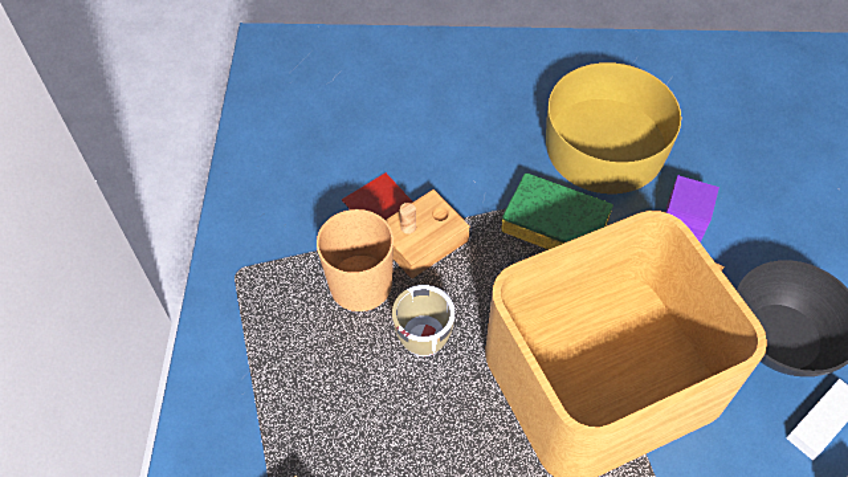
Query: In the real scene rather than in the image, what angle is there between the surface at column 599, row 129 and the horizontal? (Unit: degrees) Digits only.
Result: 0
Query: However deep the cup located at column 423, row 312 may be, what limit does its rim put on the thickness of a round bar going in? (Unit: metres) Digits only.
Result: 0.05
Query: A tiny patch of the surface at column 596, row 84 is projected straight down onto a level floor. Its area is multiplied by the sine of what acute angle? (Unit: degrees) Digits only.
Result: 4
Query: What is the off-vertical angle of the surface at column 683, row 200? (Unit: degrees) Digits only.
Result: 90
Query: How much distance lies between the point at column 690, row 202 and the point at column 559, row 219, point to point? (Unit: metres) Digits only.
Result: 0.13
